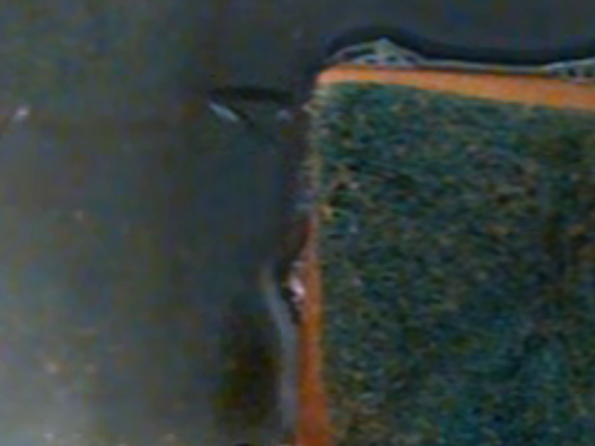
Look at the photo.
Operator: Relative to the camera, is point 466,143 farther off than point 85,205? Reply YES or NO.
Robot: NO
Operator: How far back from the lens is point 511,307? No need to be exact.
Robot: roughly 79mm
Operator: Find the distance between point 466,143 and point 402,325. No need to be exact.
Robot: roughly 19mm
